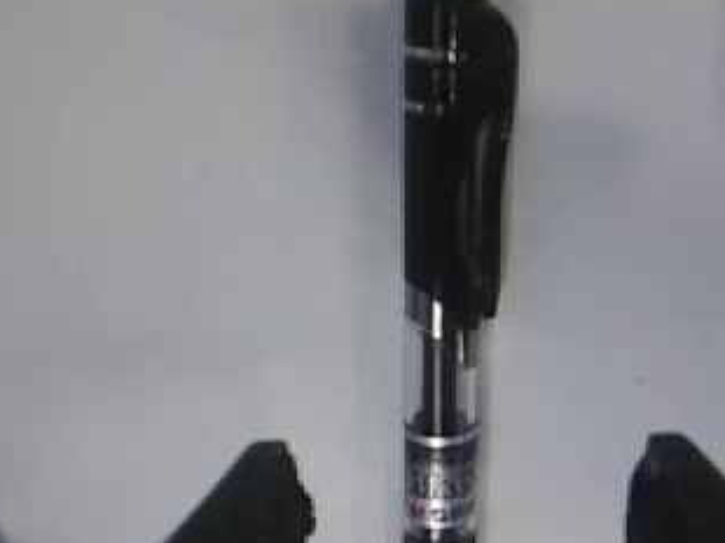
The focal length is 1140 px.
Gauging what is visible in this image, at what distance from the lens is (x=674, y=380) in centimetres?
17.5

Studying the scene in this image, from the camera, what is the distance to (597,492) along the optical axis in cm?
18.4

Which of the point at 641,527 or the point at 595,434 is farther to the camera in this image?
the point at 595,434

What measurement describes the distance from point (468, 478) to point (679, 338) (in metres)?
0.04

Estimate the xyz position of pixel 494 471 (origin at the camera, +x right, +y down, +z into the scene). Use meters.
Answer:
(0.021, 0.032, 0.185)

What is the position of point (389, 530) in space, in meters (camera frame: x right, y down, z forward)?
(0.005, 0.043, 0.192)

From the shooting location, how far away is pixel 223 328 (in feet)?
0.61

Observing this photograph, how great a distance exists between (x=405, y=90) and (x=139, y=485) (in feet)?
0.27

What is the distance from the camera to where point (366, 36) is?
16.5 cm

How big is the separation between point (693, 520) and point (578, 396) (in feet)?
0.28

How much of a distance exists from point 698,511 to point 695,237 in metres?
0.08

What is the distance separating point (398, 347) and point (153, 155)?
0.156ft

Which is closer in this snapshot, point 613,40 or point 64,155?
point 613,40

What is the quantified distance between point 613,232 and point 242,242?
0.06 m

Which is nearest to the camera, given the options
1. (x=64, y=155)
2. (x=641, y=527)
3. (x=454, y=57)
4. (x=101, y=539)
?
(x=641, y=527)

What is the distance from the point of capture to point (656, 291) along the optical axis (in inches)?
6.72

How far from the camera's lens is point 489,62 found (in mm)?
156

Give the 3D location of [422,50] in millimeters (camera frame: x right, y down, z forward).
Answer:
(8, -30, 156)

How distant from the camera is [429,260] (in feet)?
0.54

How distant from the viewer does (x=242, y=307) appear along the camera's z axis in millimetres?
183

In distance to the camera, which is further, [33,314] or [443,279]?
[33,314]

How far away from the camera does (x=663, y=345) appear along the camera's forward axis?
17.3 cm

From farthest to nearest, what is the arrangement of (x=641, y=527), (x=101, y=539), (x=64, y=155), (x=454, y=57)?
(x=101, y=539)
(x=64, y=155)
(x=454, y=57)
(x=641, y=527)
